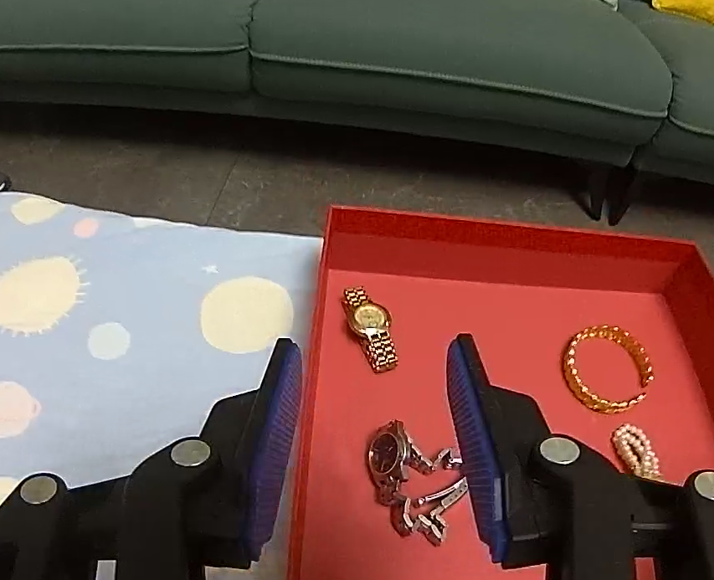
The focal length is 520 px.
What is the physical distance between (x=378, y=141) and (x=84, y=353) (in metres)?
0.945

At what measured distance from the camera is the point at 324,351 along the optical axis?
0.896 ft

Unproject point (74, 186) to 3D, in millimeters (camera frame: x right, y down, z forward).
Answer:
(-578, -195, 932)

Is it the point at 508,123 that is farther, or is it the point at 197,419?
the point at 508,123

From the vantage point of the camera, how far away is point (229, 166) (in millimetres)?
1006

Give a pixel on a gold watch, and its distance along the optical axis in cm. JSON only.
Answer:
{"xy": [372, 330], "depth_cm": 26.9}

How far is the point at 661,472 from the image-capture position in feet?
0.765

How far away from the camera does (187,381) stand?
0.825 feet

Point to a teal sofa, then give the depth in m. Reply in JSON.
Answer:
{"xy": [458, 33], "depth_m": 0.700}

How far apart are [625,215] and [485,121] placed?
0.460m

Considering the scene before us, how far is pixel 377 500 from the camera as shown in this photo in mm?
222

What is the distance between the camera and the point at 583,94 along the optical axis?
71.5cm

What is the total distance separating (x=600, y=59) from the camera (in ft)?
2.312

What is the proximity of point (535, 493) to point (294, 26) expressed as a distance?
763mm

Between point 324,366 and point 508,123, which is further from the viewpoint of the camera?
point 508,123

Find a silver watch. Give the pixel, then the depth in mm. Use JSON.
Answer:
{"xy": [398, 472], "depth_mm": 215}

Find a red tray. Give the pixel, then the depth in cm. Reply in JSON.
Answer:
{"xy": [508, 235], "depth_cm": 28.8}

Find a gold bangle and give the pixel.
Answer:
(608, 367)

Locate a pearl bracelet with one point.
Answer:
(638, 447)

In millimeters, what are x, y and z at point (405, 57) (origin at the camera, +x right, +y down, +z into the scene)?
(70, -339, 703)

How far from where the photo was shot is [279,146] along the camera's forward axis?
1.062 m

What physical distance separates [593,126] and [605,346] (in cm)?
60.3

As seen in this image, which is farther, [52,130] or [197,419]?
[52,130]
